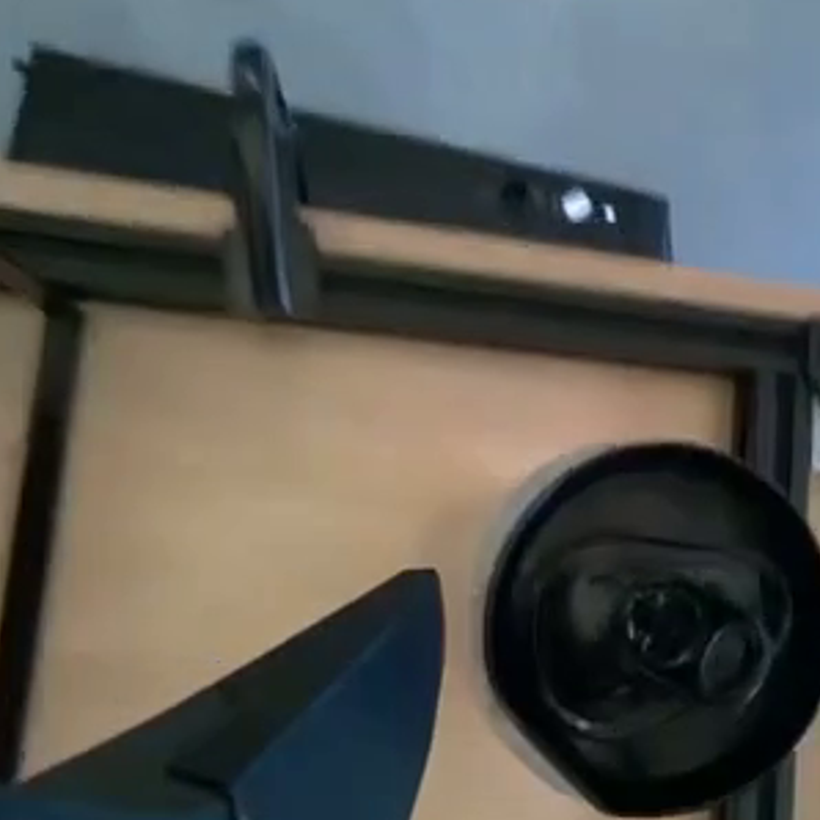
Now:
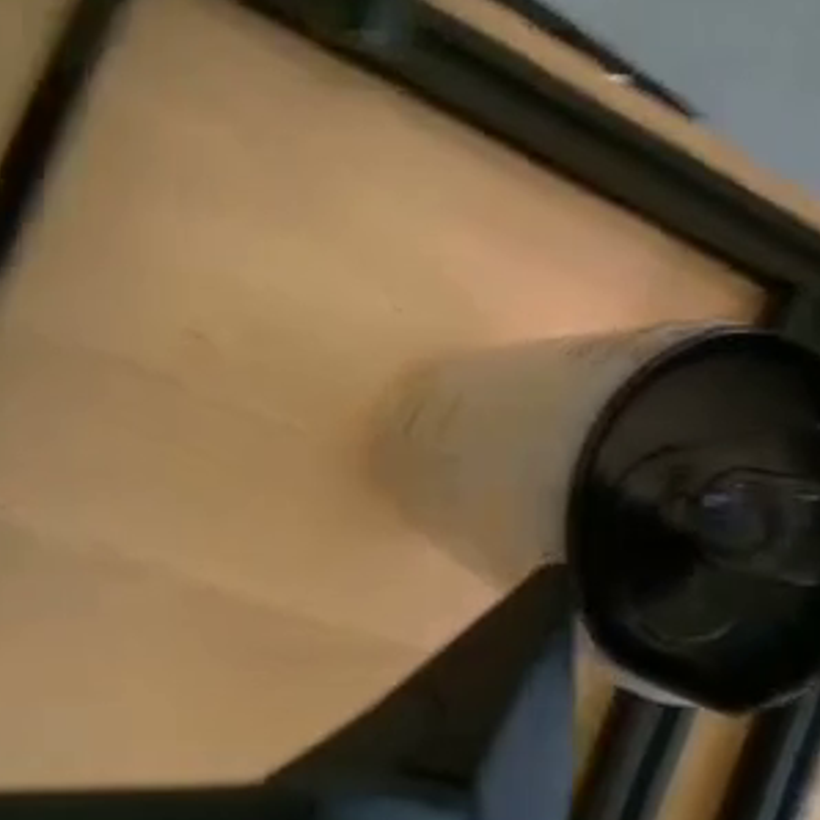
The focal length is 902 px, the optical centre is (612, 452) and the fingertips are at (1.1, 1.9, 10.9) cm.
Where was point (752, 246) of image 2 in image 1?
[703, 350]
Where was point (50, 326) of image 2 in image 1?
[89, 641]
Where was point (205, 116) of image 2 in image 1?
[178, 417]
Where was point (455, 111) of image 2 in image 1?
[400, 332]
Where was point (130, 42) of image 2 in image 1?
[96, 377]
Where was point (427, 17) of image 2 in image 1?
[336, 267]
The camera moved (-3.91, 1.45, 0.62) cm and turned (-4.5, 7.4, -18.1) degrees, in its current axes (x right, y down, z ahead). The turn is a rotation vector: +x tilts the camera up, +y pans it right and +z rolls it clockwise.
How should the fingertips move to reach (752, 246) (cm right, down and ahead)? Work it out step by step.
In image 1: (703, 350)
Lens distortion: small
Corrected for the turn = (703, 350) rotated by (4.5, -7.4, 18.1) degrees = (627, 295)
Shift in x = 627 − 752 = -125 px
Pixels from centre = 627 − 612 = 15 px
Depth = (focal length × move right − pixels from centre × move ahead) / shift = (902 × (-3.91) − 15 × 0.62) / (-125) = (-3526.82 − 9.3) / (-125) = -3536.12 / (-125) = 28.3 cm
Right of the camera = (x − centre x) × depth / focal length = (752 − 612) × 28.3 / 902 = 4.4 cm
Down from the camera = (y − centre y) × depth / focal length = (246 − 452) × 28.3 / 902 = -6.5 cm
From the fingertips = (right, down, depth) − fingertips = (4.4, -6.5, 28.3) − (1.1, 1.9, 10.9) = (3.3, -8.4, 17.4) cm
Would closing now pinch that exact spot? no
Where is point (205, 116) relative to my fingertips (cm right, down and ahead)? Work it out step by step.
In image 1: (178, 417)
Lens distortion: small
Corrected for the turn = (178, 417) rotated by (4.5, -7.4, 18.1) degrees = (67, 177)
Shift in x = 67 − 205 = -138 px
Pixels from centre = 67 − 612 = -545 px
Depth = (focal length × move right − pixels from centre × move ahead) / shift = (902 × (-3.91) − (-545) × 0.62) / (-138) = (-3526.82 − (-337.9)) / (-138) = -3188.92 / (-138) = 23.1 cm
Right of the camera = (x − centre x) × depth / focal length = (205 − 612) × 23.1 / 902 = -10.4 cm
Down from the camera = (y − centre y) × depth / focal length = (116 − 452) × 23.1 / 902 = -8.6 cm
From the fingertips = (right, down, depth) − fingertips = (-10.4, -8.6, 23.1) − (1.1, 1.9, 10.9) = (-11.5, -10.5, 12.2) cm
Would closing now pinch that exact spot? no
